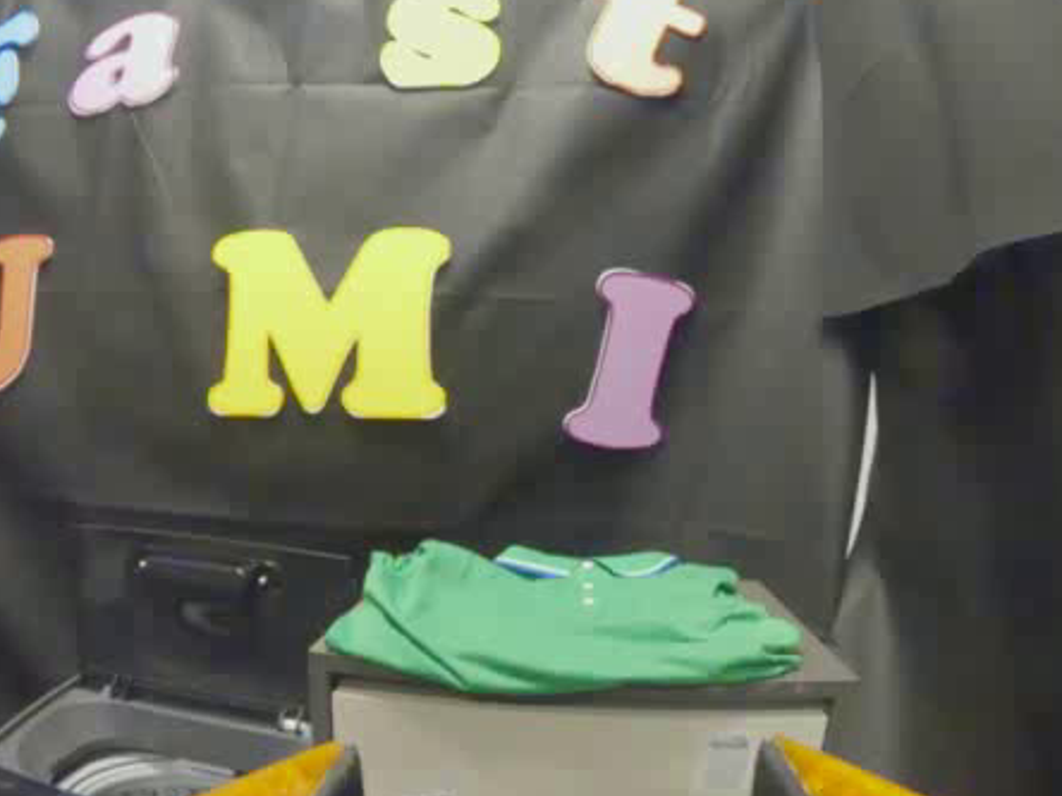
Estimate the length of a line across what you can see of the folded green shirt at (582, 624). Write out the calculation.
Real size ≈ 33.5 cm
Edges: (342, 612), (805, 637)
Size in the image = sqrt((805 - 342)^2 + (637 - 612)^2) = 464 px
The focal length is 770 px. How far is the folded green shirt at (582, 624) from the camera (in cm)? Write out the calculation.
Distance from the camera = focal length * real size / size in the image = 770 * 33.5 / 464 = 55.6 cm
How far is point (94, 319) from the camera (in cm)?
102.7
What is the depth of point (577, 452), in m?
1.10
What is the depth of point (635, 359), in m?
1.09
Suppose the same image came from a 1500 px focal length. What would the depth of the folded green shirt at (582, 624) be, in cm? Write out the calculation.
Distance from the camera = focal length * real size / size in the image = 1500 * 33.5 / 464 = 108.3 cm
